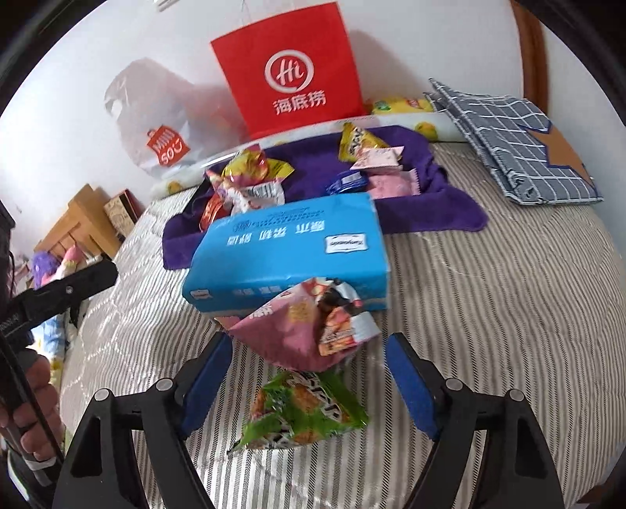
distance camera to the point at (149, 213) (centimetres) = 45
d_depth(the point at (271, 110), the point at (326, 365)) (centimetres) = 24
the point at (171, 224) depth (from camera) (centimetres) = 29
